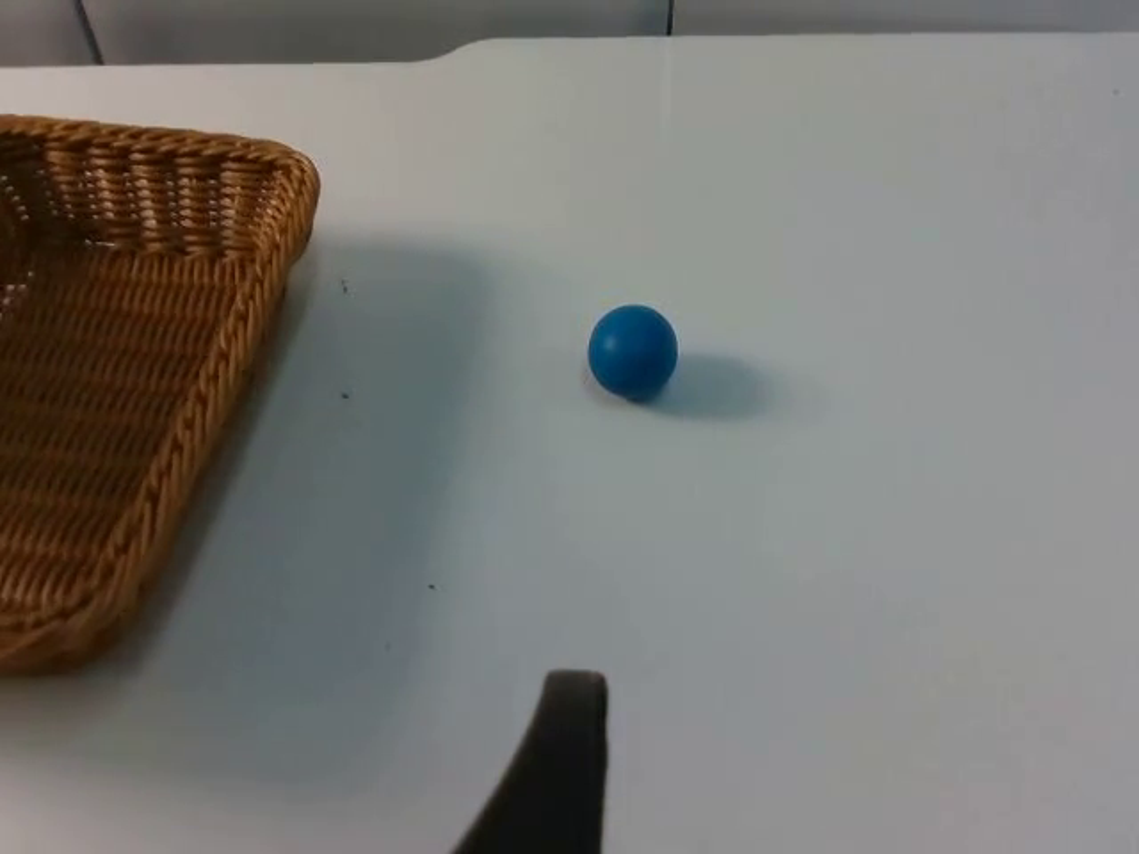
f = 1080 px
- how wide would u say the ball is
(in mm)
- 41 mm
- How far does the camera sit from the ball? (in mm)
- 476 mm
